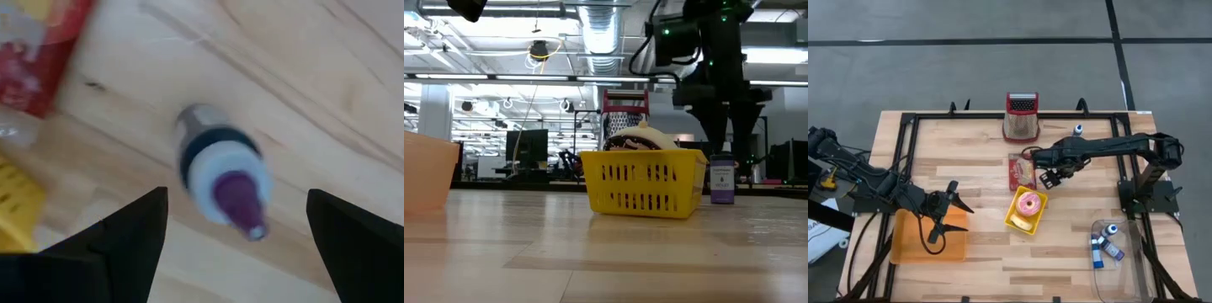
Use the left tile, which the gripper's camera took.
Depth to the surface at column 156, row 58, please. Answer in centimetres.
Roughly 16.9 centimetres
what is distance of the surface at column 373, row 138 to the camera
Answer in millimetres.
Roughly 203 millimetres
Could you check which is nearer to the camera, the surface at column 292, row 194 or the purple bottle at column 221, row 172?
The purple bottle at column 221, row 172
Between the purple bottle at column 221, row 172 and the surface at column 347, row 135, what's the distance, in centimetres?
Roughly 15.2 centimetres
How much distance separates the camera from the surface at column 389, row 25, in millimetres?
Roughly 180 millimetres
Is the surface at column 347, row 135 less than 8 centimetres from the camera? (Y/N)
N
